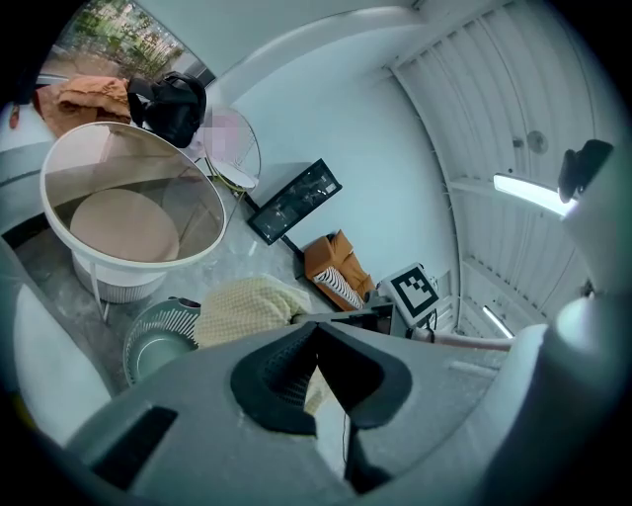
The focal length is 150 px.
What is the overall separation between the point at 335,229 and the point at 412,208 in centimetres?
132.2

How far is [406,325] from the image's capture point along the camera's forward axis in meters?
0.143

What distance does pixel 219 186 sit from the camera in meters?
1.488

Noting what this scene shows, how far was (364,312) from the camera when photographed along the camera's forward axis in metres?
0.167

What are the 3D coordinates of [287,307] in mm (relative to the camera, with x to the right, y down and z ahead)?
(-36, 75, 177)

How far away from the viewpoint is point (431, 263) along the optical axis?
2672 millimetres

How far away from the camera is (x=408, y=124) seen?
1.566 metres

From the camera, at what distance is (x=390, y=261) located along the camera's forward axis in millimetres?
2496

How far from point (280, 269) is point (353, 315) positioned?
5.022 ft

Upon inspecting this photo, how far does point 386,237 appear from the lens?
7.501 feet

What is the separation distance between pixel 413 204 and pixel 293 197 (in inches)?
73.90

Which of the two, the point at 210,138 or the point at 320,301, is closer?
the point at 210,138

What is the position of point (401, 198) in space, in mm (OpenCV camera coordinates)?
(1287, -763, 2031)

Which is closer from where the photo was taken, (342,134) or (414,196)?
(342,134)

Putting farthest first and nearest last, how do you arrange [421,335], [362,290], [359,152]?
[362,290] > [359,152] > [421,335]

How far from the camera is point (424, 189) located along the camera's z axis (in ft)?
6.568

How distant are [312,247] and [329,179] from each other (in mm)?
974

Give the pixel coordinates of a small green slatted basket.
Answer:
(167,316)
